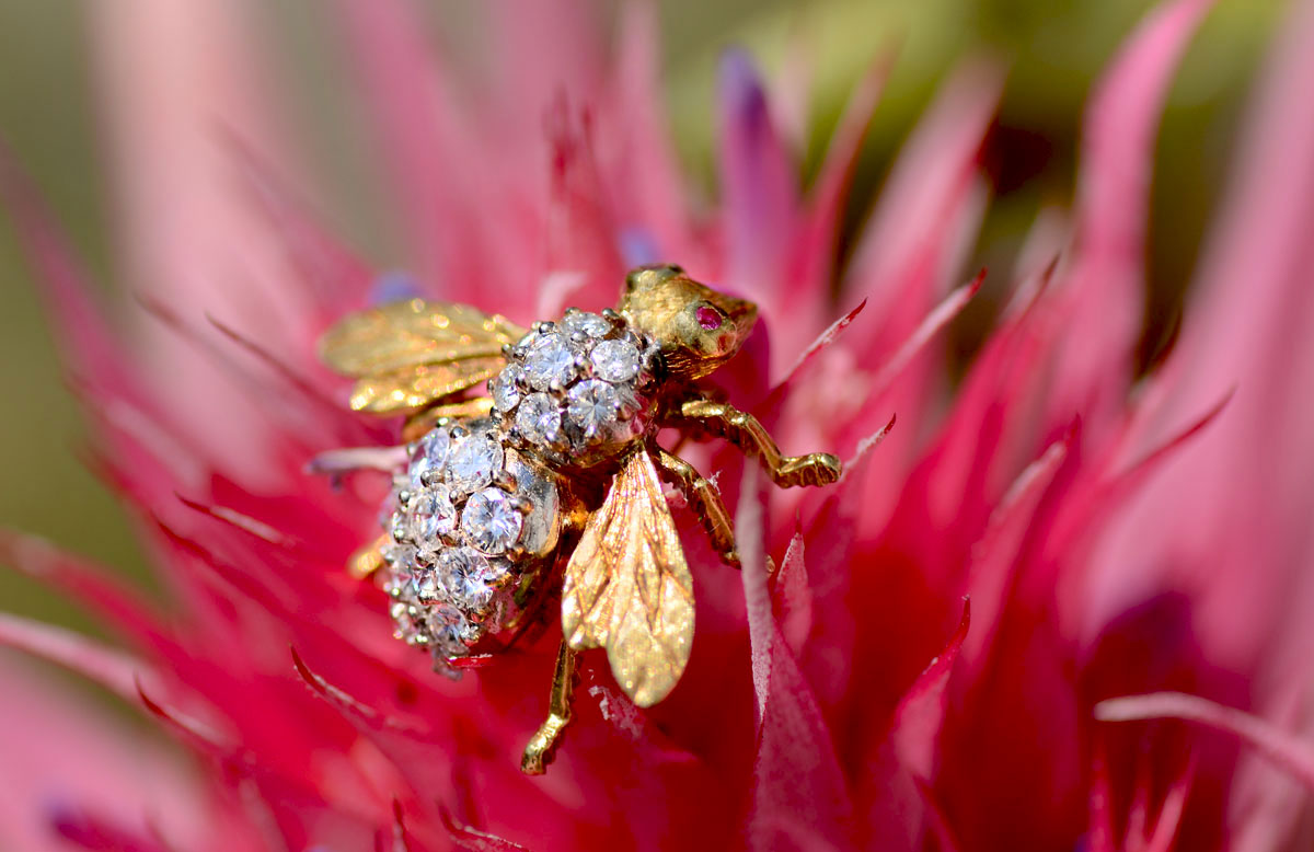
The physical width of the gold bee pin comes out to 0.02 meters.
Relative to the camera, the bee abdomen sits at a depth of 0.07 meters.
